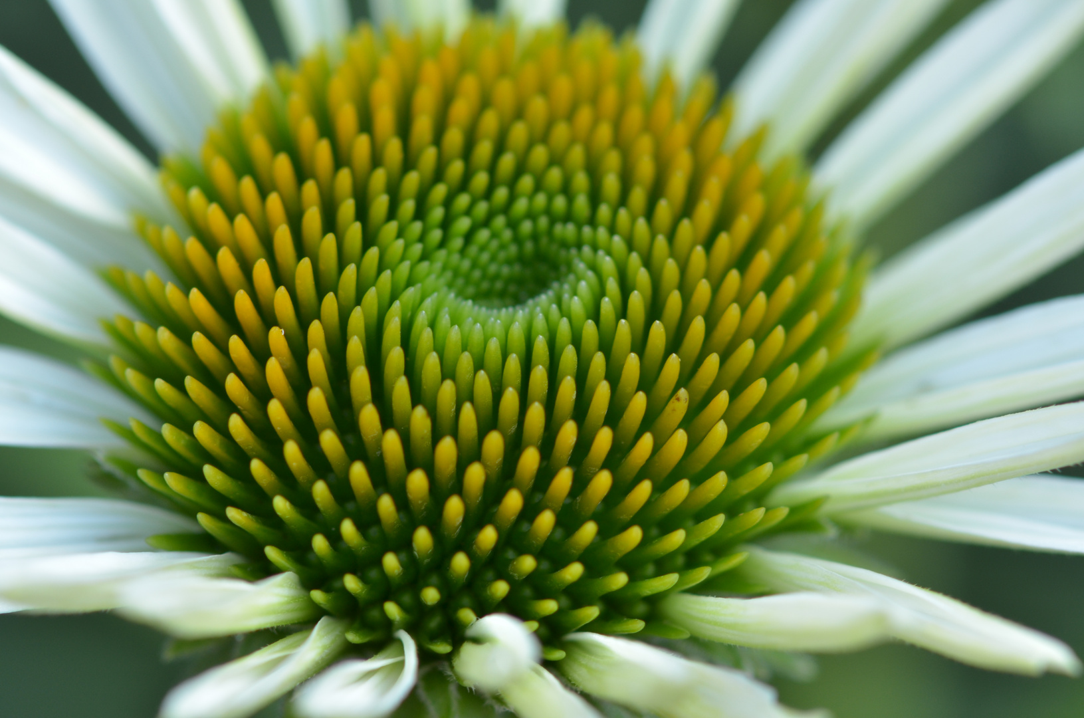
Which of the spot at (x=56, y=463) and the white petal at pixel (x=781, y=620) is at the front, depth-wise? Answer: The white petal at pixel (x=781, y=620).
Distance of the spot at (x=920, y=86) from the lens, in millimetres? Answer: It's about 87 mm away.
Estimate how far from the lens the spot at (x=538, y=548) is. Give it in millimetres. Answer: I'd estimate 67 mm.
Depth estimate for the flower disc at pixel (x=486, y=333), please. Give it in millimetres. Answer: Looks like 69 mm.
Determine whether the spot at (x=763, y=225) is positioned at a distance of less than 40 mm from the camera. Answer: No
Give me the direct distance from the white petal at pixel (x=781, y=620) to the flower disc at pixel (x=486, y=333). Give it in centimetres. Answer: About 1.8 cm apart.
